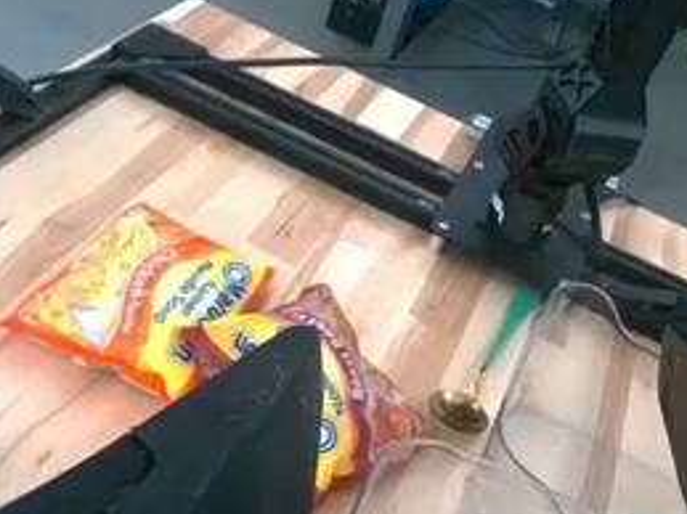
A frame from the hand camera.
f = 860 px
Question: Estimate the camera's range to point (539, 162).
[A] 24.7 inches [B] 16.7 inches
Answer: A

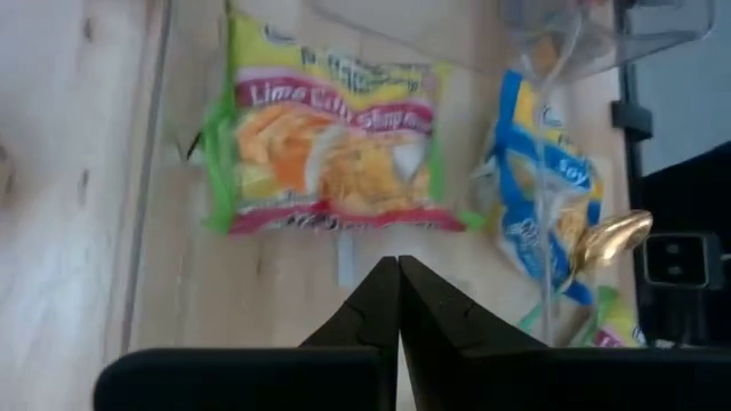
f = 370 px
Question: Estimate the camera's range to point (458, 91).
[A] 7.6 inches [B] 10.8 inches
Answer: B

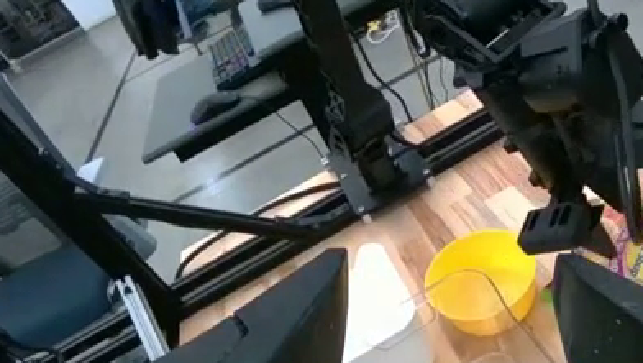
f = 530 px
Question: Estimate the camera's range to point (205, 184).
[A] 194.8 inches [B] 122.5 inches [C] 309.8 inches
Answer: B

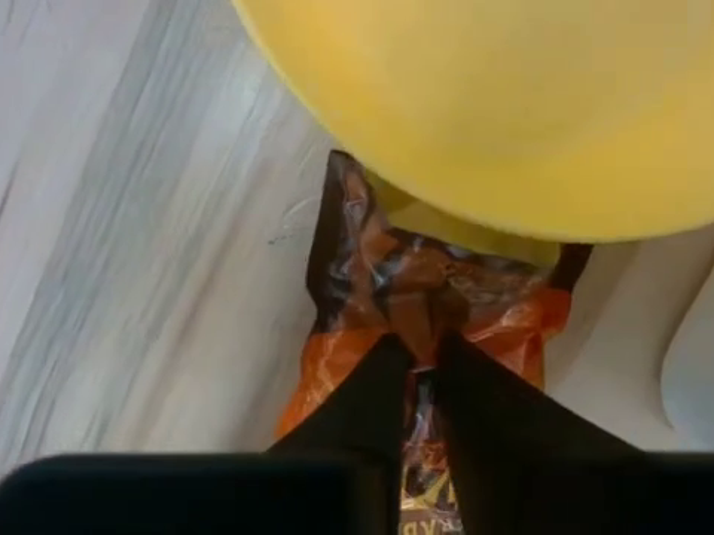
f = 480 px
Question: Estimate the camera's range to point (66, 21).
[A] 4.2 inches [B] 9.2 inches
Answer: A

